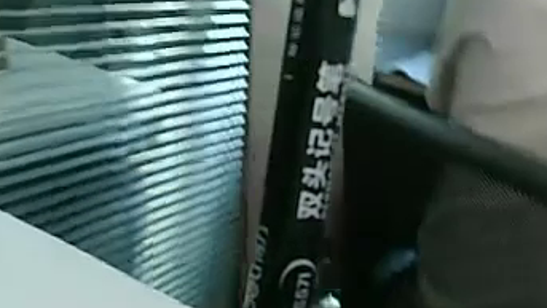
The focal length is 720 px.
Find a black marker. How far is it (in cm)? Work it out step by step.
Location: (305, 117)
Edge pixels: (264, 201), (325, 211)
Size in pixels = sqrt((325 - 264)^2 + (211 - 201)^2) = 62 px
Real size: about 1.1 cm
Distance = focal length * real size / size in pixels = 720 * 1.1 / 62 = 12.8 cm
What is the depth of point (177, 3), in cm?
110.0
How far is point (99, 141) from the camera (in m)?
1.06
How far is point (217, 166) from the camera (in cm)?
129.2
